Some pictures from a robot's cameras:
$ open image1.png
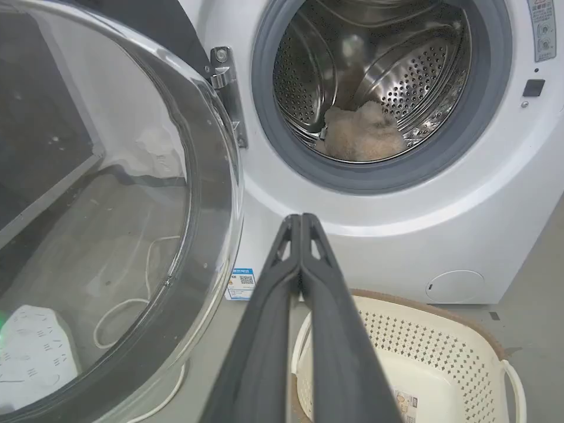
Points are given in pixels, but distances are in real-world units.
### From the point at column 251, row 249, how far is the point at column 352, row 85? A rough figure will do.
50 centimeters

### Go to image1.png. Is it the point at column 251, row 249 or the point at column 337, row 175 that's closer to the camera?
the point at column 337, row 175

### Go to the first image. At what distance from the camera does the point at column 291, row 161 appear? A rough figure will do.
46 centimeters

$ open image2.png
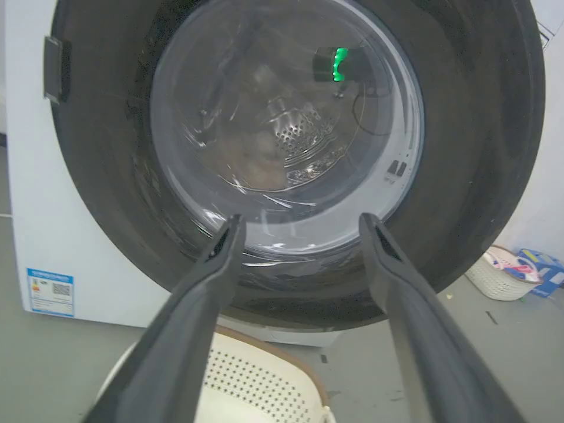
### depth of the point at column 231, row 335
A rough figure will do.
49 centimeters

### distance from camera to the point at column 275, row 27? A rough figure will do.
34 centimeters

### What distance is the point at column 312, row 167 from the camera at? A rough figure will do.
45 centimeters

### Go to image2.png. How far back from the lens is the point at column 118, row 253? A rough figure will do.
47 centimeters

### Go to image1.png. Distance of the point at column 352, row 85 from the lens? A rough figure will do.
72 centimeters

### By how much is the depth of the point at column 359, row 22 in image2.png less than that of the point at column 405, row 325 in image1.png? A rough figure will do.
19 centimeters

